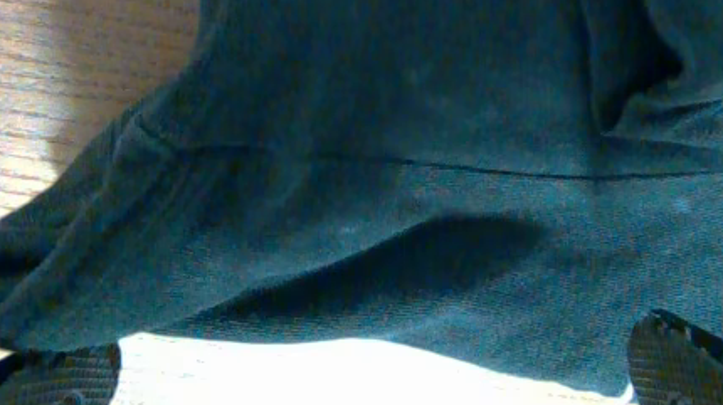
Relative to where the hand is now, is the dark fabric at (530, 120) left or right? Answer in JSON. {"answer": "right"}
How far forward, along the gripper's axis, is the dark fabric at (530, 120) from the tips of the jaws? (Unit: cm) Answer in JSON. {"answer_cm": 3.4}
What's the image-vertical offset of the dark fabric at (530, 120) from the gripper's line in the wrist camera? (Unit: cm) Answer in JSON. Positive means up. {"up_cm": 2.8}
